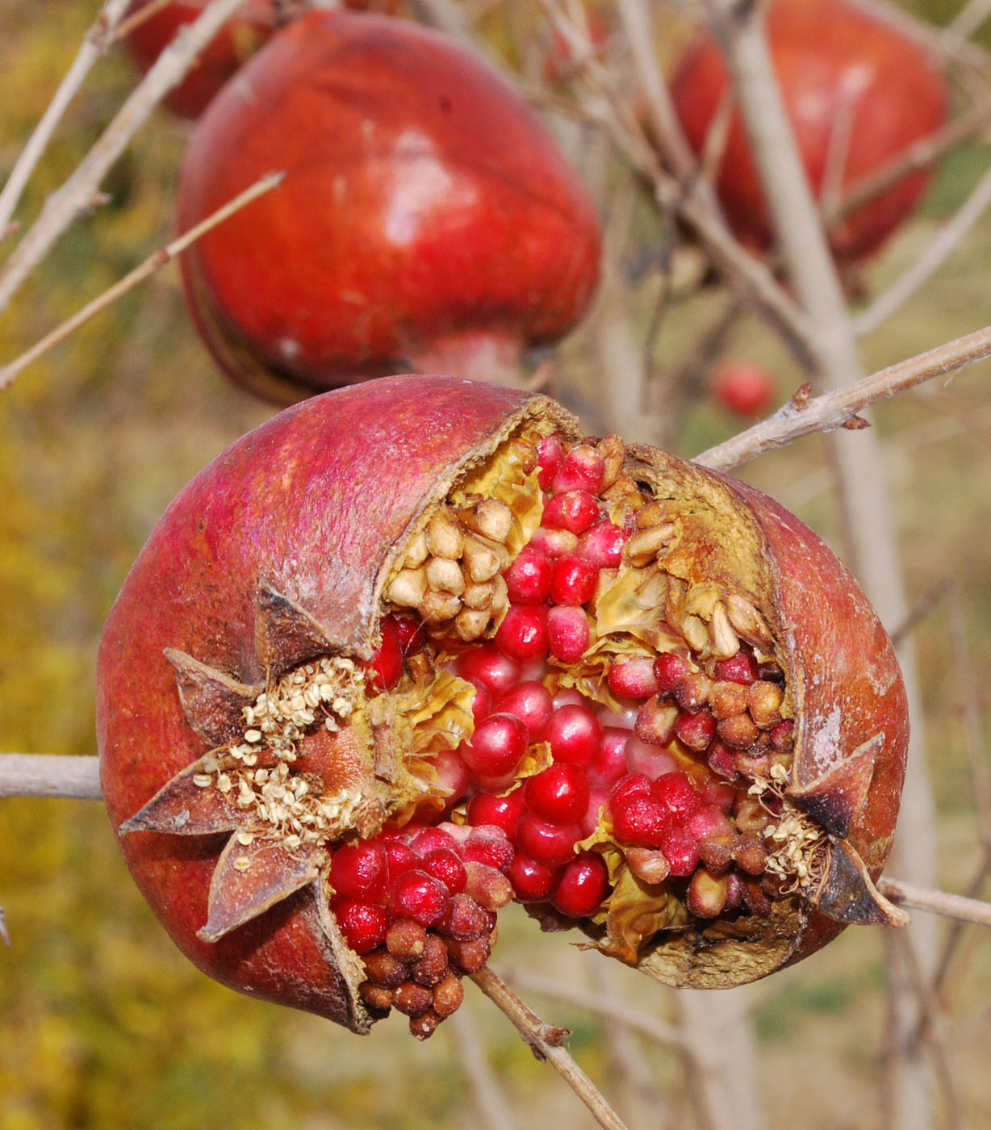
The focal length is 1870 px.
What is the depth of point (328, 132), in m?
0.302
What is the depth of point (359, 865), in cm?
22.5
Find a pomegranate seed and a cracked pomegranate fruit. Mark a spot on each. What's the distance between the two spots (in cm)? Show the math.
Pomegranate seed: at (558, 793), depth ≈ 23.3 cm
Cracked pomegranate fruit: at (488, 709), depth ≈ 23.9 cm
Difference in the image plane ≈ 1.3 cm
Depth difference = 23.9 − 23.3 = 0.6 cm
Distance = √(difference in the image plane² + depth difference²) = √(1.3² + 0.6²) = 1.4 cm
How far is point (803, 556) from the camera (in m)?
0.224
